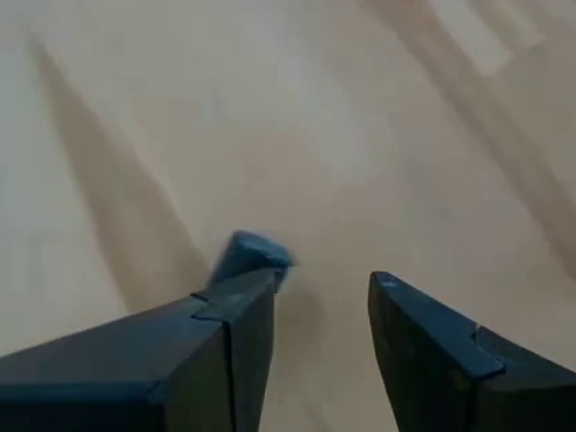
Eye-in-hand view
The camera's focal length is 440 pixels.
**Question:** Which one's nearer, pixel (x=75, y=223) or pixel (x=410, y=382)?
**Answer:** Pixel (x=410, y=382).

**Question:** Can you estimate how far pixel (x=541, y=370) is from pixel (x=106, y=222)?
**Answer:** 12.0 cm.

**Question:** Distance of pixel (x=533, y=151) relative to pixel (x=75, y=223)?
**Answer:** 13.4 cm.

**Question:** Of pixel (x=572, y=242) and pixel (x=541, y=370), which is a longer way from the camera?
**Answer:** Pixel (x=572, y=242).

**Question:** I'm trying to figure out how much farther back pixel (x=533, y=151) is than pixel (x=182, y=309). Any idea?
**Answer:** 3.7 cm.

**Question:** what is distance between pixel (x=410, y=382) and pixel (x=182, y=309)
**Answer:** 4.3 cm.

